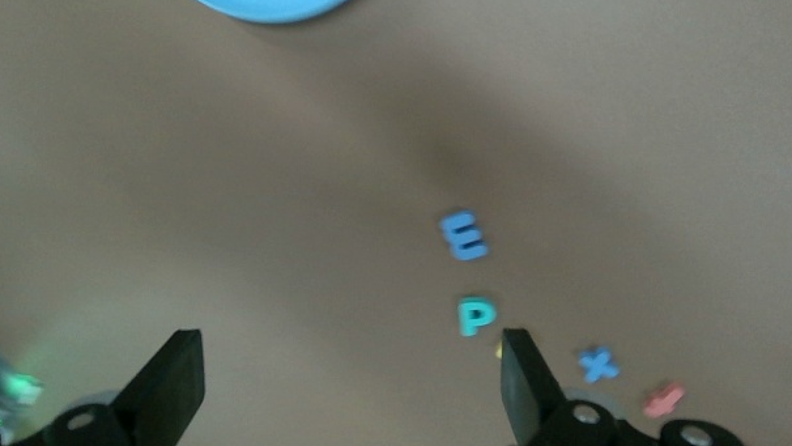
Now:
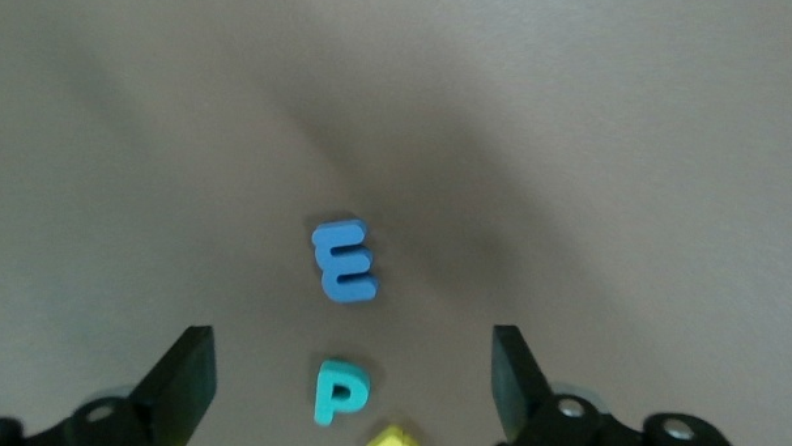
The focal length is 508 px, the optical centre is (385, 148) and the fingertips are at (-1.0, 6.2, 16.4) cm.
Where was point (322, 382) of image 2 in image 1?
[461, 311]
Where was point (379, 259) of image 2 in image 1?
[487, 231]
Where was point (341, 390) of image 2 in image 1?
[477, 312]
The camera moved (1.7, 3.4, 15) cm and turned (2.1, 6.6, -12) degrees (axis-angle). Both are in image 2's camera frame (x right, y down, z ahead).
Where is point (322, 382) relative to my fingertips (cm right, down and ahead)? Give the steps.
Same point in image 1: (461, 311)
Lens distortion: small
With the camera's turn undone = (461, 311) rotated by (-2.1, -6.6, 12) degrees = (365, 337)
Shift in y = 337 − 382 = -45 px
Pixels from centre = 337 − 148 = 189 px
Depth = (focal length × move down − pixels from centre × move ahead) ÷ shift = (508 × 3.4 − 189 × 15) ÷ (-45) = (1727.2 − 2835) ÷ (-45) = -1107.8 ÷ (-45) = 24.6 cm
Right of the camera = (x − centre x) × depth ÷ focal length = (322 − 385) × 24.6 ÷ 508 = -3.1 cm
Down from the camera = (y − centre y) × depth ÷ focal length = (382 − 148) × 24.6 ÷ 508 = 11.3 cm
Offset = (right, down, depth) − fingertips = (-3.1, 11.3, 24.6) − (-1.0, 6.2, 16.4) = (-2.1, 5.1, 8.2) cm
Between the fingers? no
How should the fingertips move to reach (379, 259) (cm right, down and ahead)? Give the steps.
Same point in image 1: (487, 231)
Lens distortion: small, but the parallax is too slight for a reliable depth
Estimated depth ≈ 22.9 cm
Right of the camera = (x − centre x) × depth ÷ focal length = (379 − 385) × 22.9 ÷ 508 = -0.3 cm
Down from the camera = (y − centre y) × depth ÷ focal length = (259 − 148) × 22.9 ÷ 508 = 5.0 cm
Offset = (right, down, depth) − fingertips = (-0.3, 5.0, 22.9) − (-1.0, 6.2, 16.4) = (0.7, -1.2, 6.5) cm
Between the fingers? no
